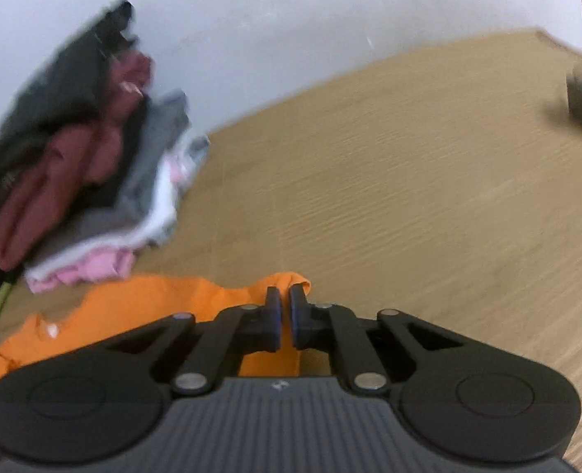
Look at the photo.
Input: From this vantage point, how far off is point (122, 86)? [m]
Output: Maybe 0.295 m.
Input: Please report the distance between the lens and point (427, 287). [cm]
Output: Somewhere near 15.5 cm.
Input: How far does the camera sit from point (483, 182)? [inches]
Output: The camera is 7.5 in from point (483, 182).
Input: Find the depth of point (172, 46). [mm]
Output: 421 mm.
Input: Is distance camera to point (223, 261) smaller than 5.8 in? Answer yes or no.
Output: no
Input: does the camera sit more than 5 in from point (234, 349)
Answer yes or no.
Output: no
